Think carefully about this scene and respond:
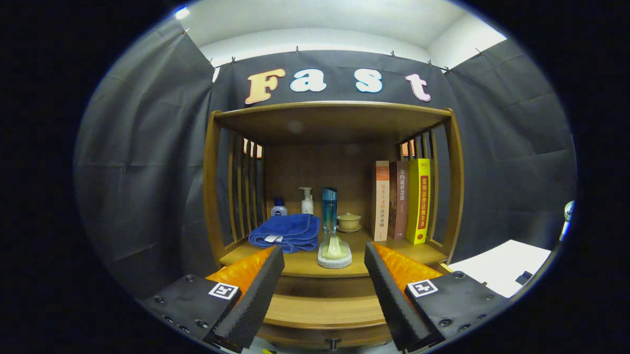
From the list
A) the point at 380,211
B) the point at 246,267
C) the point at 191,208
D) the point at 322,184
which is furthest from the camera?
the point at 191,208

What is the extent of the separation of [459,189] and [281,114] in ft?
1.447

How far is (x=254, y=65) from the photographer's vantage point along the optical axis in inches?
45.13

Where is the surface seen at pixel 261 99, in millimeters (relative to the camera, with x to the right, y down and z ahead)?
(-390, -632, 1087)

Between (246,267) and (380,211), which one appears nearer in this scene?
(246,267)

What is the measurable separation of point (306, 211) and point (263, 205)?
0.176 metres

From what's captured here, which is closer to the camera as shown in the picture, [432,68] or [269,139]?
[269,139]

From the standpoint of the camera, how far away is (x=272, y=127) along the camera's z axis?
45.6 cm

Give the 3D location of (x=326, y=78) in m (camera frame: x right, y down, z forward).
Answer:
(0.076, -0.845, 1.093)

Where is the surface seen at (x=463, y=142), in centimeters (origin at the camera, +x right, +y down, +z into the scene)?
(106.1, -29.4, 87.8)

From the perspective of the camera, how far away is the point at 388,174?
1.560 feet

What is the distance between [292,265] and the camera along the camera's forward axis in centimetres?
34.5

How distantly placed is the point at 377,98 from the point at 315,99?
43.2 centimetres

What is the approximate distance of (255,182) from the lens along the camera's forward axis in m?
0.589

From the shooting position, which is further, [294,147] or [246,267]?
[294,147]

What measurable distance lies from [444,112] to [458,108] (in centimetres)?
114.4

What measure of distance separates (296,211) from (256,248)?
0.272m

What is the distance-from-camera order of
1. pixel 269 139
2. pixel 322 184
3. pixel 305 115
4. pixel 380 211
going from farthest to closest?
pixel 322 184 > pixel 269 139 > pixel 380 211 > pixel 305 115

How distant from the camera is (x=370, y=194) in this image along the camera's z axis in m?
0.654

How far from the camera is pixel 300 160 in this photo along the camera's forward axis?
68.6cm

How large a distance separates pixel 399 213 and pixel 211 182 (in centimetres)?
51.6

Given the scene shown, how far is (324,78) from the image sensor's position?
1.094m

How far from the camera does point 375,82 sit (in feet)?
3.464
